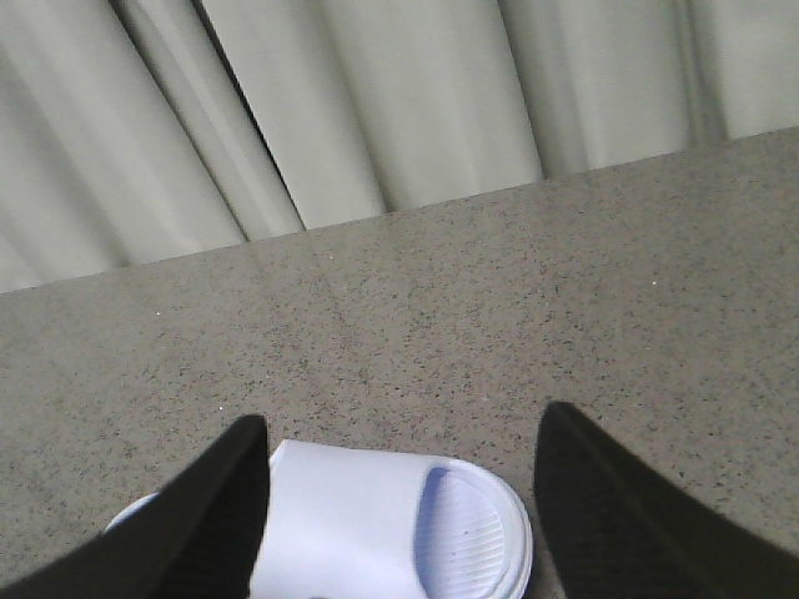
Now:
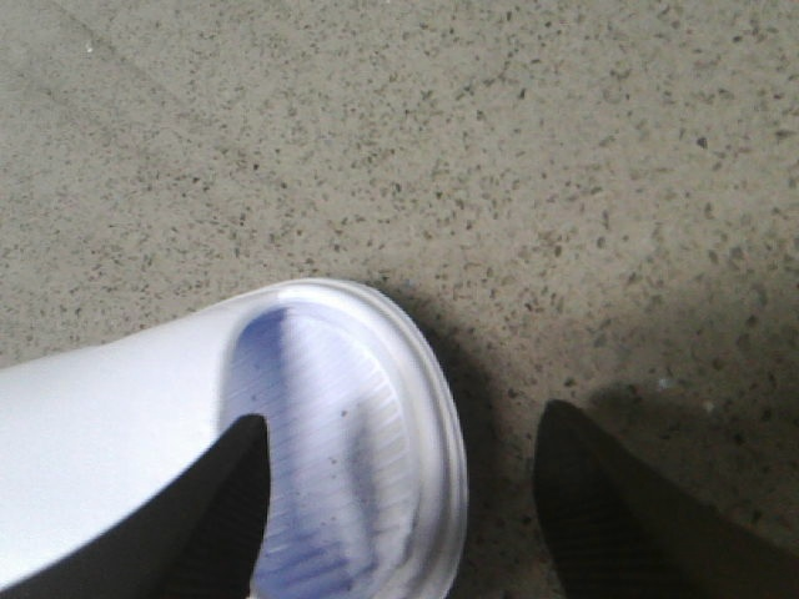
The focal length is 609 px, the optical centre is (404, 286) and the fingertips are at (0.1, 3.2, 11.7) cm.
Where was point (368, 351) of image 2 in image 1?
[492, 503]
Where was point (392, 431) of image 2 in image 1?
[495, 543]
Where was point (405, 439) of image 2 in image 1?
[502, 548]
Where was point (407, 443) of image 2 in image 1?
[503, 549]
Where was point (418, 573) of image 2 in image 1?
out of view
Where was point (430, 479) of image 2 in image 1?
[513, 565]
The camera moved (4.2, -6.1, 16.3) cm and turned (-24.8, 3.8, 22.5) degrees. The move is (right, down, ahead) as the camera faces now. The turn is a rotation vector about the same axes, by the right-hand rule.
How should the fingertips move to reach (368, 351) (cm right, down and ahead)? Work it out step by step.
In image 1: (492, 503)
Lens distortion: small
Without the rotation = (492, 503) rotated by (24.8, -3.8, -22.5) degrees = (471, 197)
Parallax in y = 197 - 351 = -154 px
Pixels from centre = 197 - 286 = -89 px
Depth = (focal length × move down - pixels from centre × move ahead) / parallax = (609 × (-6.1) - (-89) × 16.3) / (-154) = (-3714.9 - (-1450.7)) / (-154) = -2264.2 / (-154) = 14.7 cm
Right of the camera = (x - centre x) × depth / focal length = (368 - 404) × 14.7 / 609 = -0.9 cm
Down from the camera = (y - centre y) × depth / focal length = (351 - 286) × 14.7 / 609 = 1.6 cm
Offset = (right, down, depth) - fingertips = (-0.9, 1.6, 14.7) - (0.1, 3.2, 11.7) = (-1.0, -1.6, 3.0) cm
Between the fingers? no
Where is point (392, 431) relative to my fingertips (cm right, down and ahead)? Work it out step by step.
In image 1: (495, 543)
Lens distortion: small
Without the rotation = (495, 543) rotated by (24.8, -3.8, -22.5) degrees = (485, 229)
Parallax in y = 229 - 431 = -202 px
Pixels from centre = 229 - 286 = -57 px
Depth = (focal length × move down - pixels from centre × move ahead) / parallax = (609 × (-6.1) - (-57) × 16.3) / (-202) = (-3714.9 - (-929.1)) / (-202) = -2785.8 / (-202) = 13.8 cm
Right of the camera = (x - centre x) × depth / focal length = (392 - 404) × 13.8 / 609 = -0.3 cm
Down from the camera = (y - centre y) × depth / focal length = (431 - 286) × 13.8 / 609 = 3.3 cm
Offset = (right, down, depth) - fingertips = (-0.3, 3.3, 13.8) - (0.1, 3.2, 11.7) = (-0.4, 0.1, 2.1) cm
Between the fingers? no
